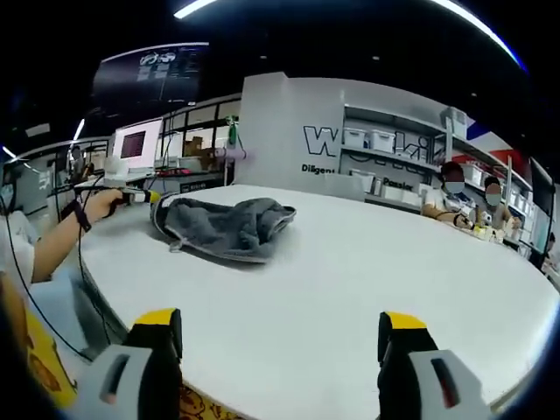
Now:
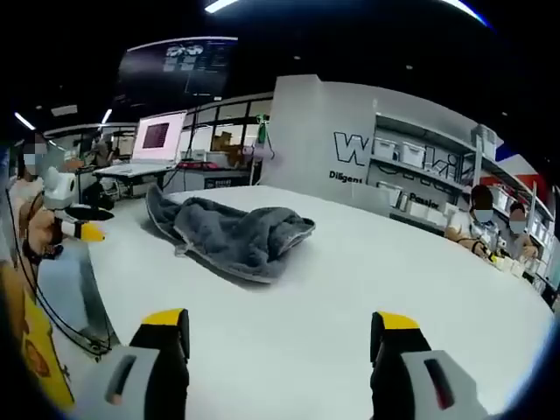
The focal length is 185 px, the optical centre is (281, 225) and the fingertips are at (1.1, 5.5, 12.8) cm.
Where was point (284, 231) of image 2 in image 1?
[270, 217]
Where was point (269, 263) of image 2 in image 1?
[261, 245]
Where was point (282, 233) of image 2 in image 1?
[268, 219]
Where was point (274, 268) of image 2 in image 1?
[266, 249]
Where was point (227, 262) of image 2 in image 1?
[222, 250]
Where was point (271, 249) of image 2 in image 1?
[261, 234]
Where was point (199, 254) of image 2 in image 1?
[194, 246]
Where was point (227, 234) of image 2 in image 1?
[216, 228]
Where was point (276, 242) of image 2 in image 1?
[264, 228]
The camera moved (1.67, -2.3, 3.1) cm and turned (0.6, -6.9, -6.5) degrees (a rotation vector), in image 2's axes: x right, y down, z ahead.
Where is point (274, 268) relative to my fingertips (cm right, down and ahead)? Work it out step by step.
Match in image 1: (266, 249)
Lens distortion: small
Without the rotation = (266, 249) rotated by (-0.6, 6.9, 6.5) degrees = (286, 250)
Shift in y = 250 − 268 = -18 px
Pixels from centre = 250 − 225 = 25 px
Depth = (focal length × move down − pixels from centre × move ahead) / shift = (185 × (-2.3) − 25 × 3.1) / (-18) = (-425.5 − 77.5) / (-18) = -503 / (-18) = 27.9 cm
Right of the camera = (x − centre x) × depth / focal length = (274 − 281) × 27.9 / 185 = -1.1 cm
Down from the camera = (y − centre y) × depth / focal length = (268 − 225) × 27.9 / 185 = 6.5 cm
From the fingertips = (right, down, depth) − fingertips = (-1.1, 6.5, 27.9) − (1.1, 5.5, 12.8) = (-2.2, 1.0, 15.1) cm
If I closed now, would that point be between the fingertips? no
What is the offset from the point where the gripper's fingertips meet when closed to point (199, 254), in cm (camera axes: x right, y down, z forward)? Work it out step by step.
Match in image 1: (194, 246)
Lens distortion: too large to triangulate
Estimated depth ≈ 29.1 cm
Right of the camera ≈ -13.9 cm
Down from the camera ≈ 4.8 cm
From the fingertips = (right, down, depth) − fingertips = (-13.9, 4.8, 29.1) − (1.1, 5.5, 12.8) = (-15.0, -0.7, 16.3) cm
If I closed now, would that point be between the fingertips? no
